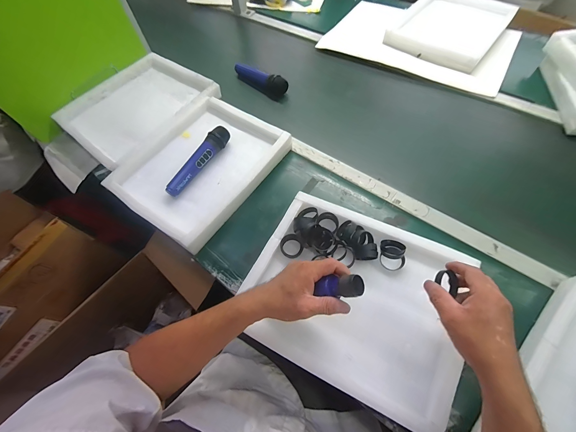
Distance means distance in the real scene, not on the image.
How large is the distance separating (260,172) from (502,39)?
0.914 metres

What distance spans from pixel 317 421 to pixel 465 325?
0.349 metres

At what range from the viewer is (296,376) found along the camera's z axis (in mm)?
573

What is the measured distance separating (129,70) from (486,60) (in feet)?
3.563

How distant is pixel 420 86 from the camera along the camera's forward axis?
78.0 centimetres

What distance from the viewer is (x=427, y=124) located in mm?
794

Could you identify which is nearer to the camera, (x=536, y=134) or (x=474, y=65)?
(x=536, y=134)

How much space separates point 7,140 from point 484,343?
1.399m

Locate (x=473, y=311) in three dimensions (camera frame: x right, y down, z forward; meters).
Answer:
(0.214, 0.110, 0.304)

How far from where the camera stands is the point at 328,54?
905 millimetres

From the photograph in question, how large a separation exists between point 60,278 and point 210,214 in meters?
0.574

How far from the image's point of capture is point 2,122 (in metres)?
0.897

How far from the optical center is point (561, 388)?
39.9cm

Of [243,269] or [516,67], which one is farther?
[516,67]

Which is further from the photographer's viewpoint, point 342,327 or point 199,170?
point 199,170

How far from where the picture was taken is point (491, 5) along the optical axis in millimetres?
880

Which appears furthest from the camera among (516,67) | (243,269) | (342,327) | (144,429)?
(516,67)

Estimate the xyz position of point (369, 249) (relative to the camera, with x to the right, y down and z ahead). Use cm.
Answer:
(14.6, 6.0, 47.1)

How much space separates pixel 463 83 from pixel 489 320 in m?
0.725

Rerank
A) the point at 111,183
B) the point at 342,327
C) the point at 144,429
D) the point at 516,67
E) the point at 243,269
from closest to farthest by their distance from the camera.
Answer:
the point at 144,429, the point at 342,327, the point at 243,269, the point at 111,183, the point at 516,67

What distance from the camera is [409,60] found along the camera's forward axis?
0.821 m

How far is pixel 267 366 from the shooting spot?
53.2cm

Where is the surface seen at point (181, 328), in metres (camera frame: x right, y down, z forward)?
(-0.150, 0.158, 0.368)
